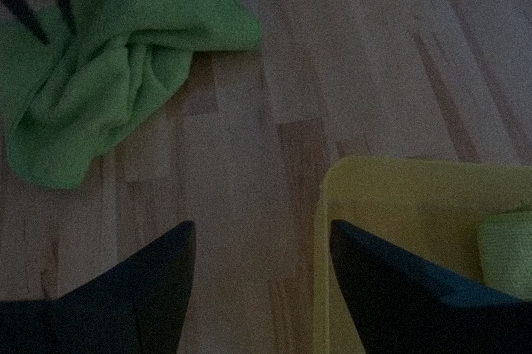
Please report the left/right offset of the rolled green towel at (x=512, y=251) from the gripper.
For the rolled green towel at (x=512, y=251): 15.2 cm to the right.
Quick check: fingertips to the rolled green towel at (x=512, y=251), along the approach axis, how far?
Approximately 6.4 cm.
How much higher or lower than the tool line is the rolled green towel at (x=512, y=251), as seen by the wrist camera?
Around 5.0 cm down, I think.
